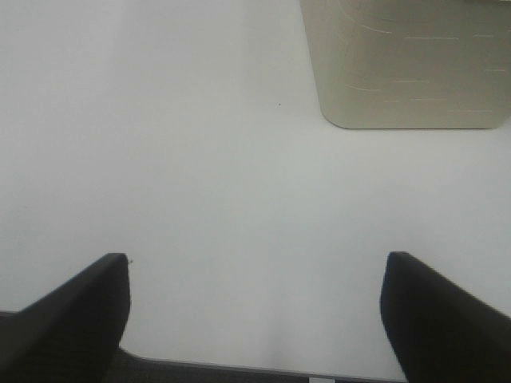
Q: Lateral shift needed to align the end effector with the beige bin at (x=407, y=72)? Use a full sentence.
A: Measured sideways from the fingers, the position of the beige bin at (x=407, y=72) is 12.8 cm to the right.
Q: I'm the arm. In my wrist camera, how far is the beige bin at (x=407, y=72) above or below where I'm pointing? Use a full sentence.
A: Aligning the fingers with the beige bin at (x=407, y=72), as seen in the wrist camera, takes a vertical move of 3.6 cm up.
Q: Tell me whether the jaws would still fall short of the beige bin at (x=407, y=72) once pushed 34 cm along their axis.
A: no
